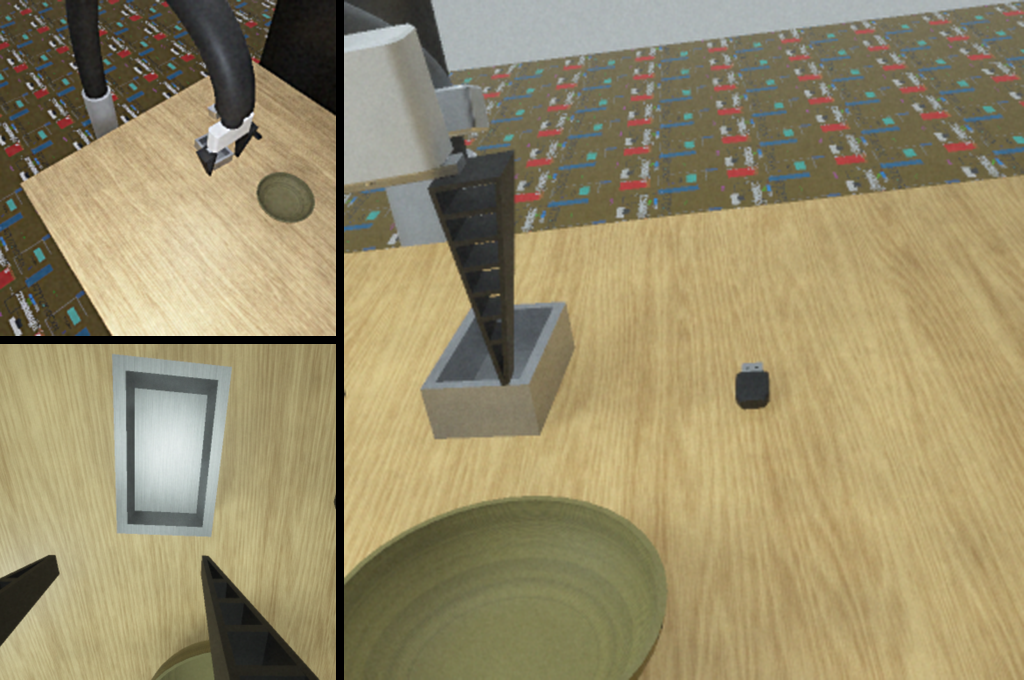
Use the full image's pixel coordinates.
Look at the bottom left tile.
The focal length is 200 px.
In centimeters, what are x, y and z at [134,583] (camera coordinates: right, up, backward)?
(-2.9, -6.3, -17.7)

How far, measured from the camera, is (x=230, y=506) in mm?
156

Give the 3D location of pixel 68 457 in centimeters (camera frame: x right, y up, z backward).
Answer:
(-7.0, 3.9, -14.6)

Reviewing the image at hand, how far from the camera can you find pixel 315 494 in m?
0.15

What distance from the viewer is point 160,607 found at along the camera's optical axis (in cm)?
18.5

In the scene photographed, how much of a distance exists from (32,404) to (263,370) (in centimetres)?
15.4

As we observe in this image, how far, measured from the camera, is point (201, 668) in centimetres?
20.3

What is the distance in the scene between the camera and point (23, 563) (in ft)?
0.56

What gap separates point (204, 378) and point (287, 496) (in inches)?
4.29

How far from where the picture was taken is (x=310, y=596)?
182 mm

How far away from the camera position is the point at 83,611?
0.608 feet

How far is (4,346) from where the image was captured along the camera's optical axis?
0.13 metres

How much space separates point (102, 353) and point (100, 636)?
22.9 centimetres

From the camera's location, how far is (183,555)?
0.554 ft

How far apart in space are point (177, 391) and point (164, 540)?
0.355ft

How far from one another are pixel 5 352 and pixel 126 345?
0.239 ft

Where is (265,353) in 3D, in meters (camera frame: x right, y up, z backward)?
(0.064, 0.104, -0.126)
